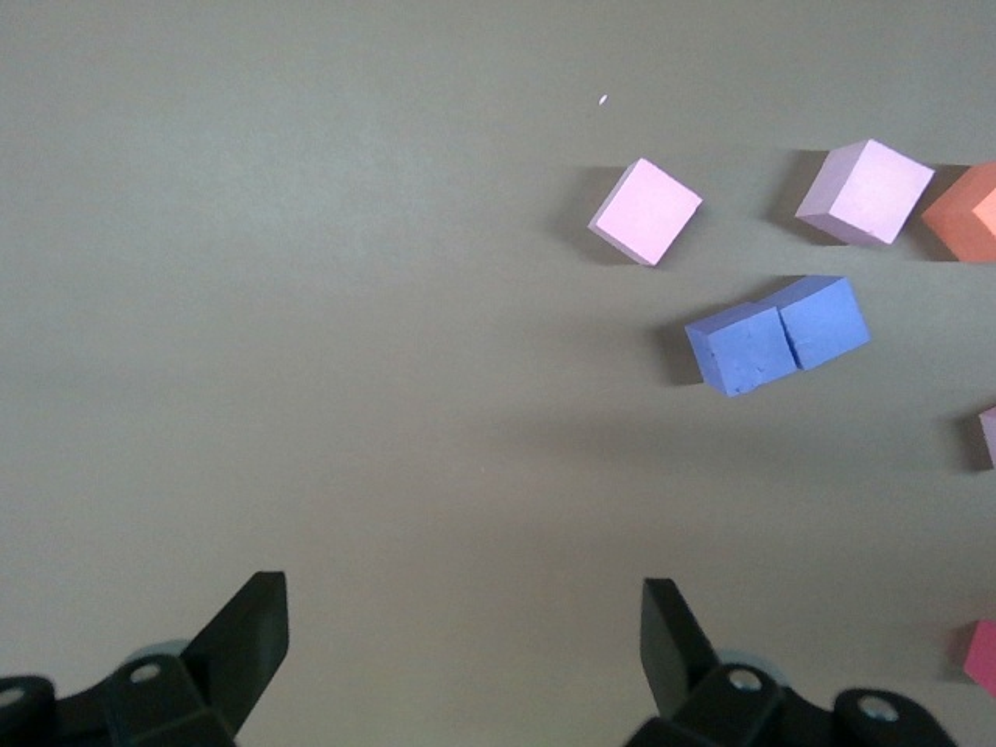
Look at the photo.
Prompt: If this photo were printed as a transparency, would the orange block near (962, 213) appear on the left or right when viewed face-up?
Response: right

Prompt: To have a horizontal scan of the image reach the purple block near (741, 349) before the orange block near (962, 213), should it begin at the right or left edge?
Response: left

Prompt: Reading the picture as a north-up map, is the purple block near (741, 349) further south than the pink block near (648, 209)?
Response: yes

